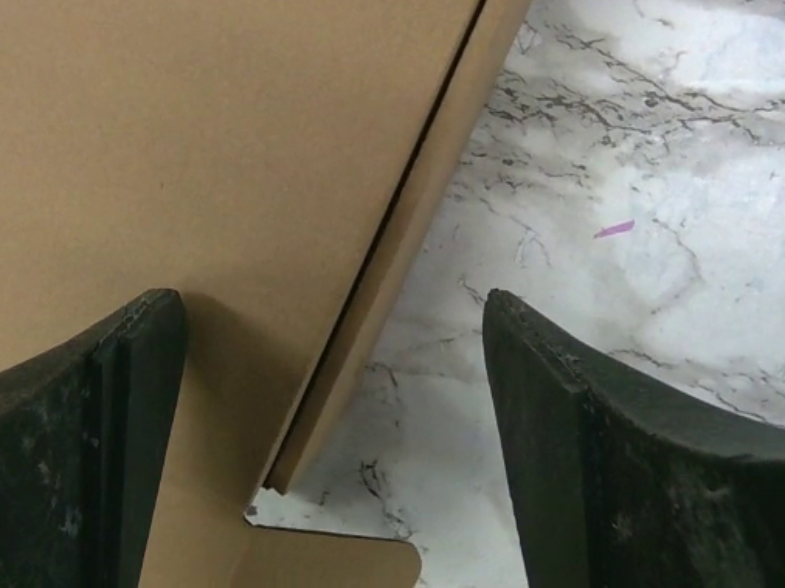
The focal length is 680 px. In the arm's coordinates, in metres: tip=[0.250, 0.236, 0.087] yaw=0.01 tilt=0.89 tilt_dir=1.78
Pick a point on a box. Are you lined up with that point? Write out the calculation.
Box: pixel (98, 69)
Where the gripper would land if it went straight down: (332, 305)
Gap right in the picture ≈ -0.057 m
Gap up in the picture ≈ 0.056 m
Picture right, in the arm's axes = (cos(yaw), sin(yaw)) = (cos(0.01), sin(0.01)) = (1.000, 0.010)
Picture up, in the arm's axes = (-sin(yaw), cos(yaw)) = (-0.010, 1.000)
Move = gap right * picture right + gap up * picture up = -0.057 * (1.000, 0.010) + 0.056 * (-0.010, 1.000) = (-0.058, 0.055) m
New position = tip + move = (0.250, 0.236) + (-0.058, 0.055) = (0.192, 0.291) m
Length of the move = sqrt((-0.058)^2 + 0.055^2) = 0.080 m
Lined up (within 0.02 m)? 0.080 >= 0.02, so no
